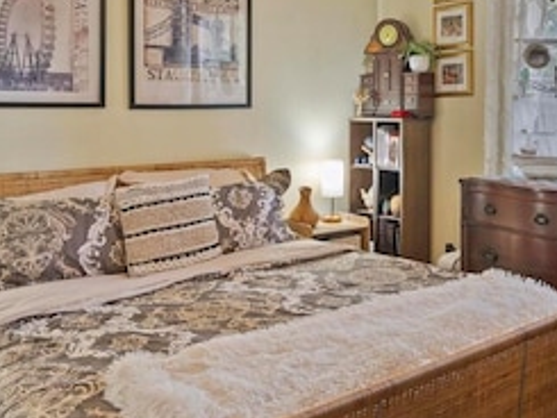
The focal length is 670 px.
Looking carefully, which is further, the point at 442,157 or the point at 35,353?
the point at 442,157

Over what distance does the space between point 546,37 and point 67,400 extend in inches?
115

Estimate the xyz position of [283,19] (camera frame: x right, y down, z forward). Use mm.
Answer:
(38, -1231, 4330)

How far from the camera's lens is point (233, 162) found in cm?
420

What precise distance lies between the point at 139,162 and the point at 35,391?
2076mm

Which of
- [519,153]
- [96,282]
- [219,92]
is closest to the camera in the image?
[96,282]

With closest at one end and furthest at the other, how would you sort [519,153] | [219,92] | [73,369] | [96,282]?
[73,369], [96,282], [519,153], [219,92]

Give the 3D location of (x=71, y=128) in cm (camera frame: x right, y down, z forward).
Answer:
(-102, -44, 375)

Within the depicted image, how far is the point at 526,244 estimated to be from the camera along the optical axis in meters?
3.16

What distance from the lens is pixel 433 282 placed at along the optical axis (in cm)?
278

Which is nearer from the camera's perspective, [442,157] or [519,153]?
[519,153]

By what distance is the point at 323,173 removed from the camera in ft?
14.7

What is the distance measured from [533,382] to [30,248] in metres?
2.01

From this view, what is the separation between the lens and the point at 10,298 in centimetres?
276

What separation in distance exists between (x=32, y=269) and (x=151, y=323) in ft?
2.39

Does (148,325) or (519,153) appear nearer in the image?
(148,325)

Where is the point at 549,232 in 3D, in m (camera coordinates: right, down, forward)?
(1.27, 0.12, 3.03)

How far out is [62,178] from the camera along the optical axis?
145 inches

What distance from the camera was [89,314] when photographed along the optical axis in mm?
2627

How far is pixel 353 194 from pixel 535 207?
5.90 feet

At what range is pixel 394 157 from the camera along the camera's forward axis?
4.33m

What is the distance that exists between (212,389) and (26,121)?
232 centimetres

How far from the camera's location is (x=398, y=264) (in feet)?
10.2
